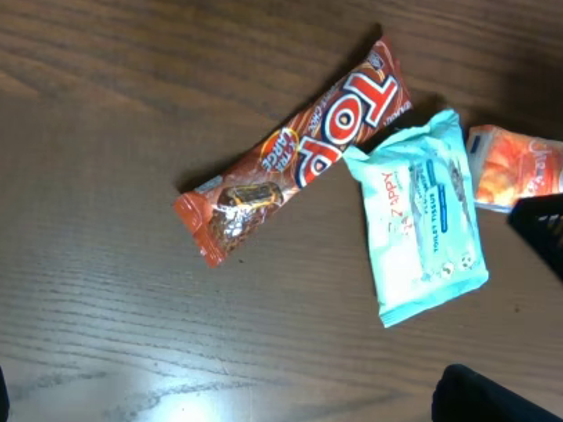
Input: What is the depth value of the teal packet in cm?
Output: 27.9cm
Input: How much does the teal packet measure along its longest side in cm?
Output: 12.1cm
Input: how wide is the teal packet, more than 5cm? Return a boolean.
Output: True
